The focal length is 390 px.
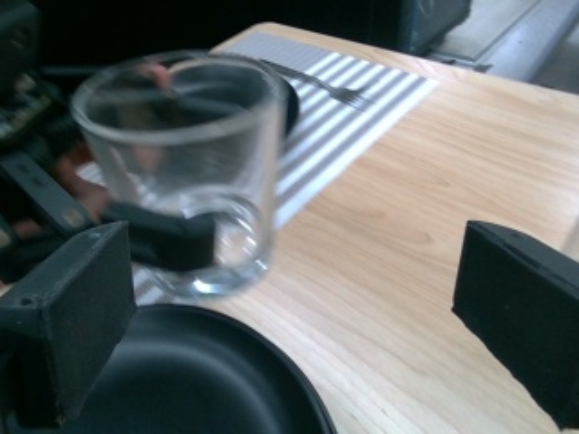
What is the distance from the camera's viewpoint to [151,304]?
245mm

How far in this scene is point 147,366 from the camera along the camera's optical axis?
23.9 cm

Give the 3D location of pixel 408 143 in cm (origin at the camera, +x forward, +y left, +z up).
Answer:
(38.7, -11.3, 7.1)

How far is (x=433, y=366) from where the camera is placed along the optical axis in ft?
0.802

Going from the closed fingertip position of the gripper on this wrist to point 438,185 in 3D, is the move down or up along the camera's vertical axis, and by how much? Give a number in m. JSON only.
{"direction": "up", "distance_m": 0.034}

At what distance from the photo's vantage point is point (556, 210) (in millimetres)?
316

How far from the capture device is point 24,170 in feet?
0.463

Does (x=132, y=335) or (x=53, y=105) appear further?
(x=132, y=335)

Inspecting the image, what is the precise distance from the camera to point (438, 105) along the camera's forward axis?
16.70 inches

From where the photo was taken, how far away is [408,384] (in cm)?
23.8

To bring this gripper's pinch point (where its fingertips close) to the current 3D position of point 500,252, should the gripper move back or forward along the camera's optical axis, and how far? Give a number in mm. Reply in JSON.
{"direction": "back", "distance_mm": 34}

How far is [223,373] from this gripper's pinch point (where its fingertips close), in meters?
0.153

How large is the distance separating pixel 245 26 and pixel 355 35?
40.3 centimetres

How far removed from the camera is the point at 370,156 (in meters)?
0.379

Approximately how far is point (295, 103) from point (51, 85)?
26.5 cm

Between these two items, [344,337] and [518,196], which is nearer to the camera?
[344,337]

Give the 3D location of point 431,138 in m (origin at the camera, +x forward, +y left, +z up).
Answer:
(0.389, -0.136, 0.076)

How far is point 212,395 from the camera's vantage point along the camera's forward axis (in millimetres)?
227

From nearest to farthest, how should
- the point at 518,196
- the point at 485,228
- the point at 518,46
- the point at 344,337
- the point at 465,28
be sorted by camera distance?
the point at 485,228, the point at 344,337, the point at 518,196, the point at 518,46, the point at 465,28

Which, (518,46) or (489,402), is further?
(518,46)

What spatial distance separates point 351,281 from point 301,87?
0.276m

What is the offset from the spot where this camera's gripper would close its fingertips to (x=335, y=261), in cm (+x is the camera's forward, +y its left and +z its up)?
(19.0, -3.4, -2.7)

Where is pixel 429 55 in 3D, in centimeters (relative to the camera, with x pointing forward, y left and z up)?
(179.7, -62.2, 72.4)

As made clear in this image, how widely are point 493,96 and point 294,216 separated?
0.846 ft

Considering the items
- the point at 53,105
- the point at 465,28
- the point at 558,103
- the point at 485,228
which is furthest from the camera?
the point at 465,28

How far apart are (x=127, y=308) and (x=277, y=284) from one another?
21.3 cm

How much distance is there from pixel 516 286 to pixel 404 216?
0.840 ft
